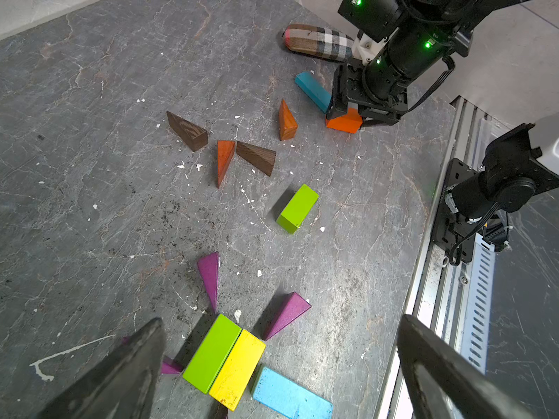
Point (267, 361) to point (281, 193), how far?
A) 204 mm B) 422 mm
A
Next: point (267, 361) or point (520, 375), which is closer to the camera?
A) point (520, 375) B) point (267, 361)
B
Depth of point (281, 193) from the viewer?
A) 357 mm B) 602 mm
A
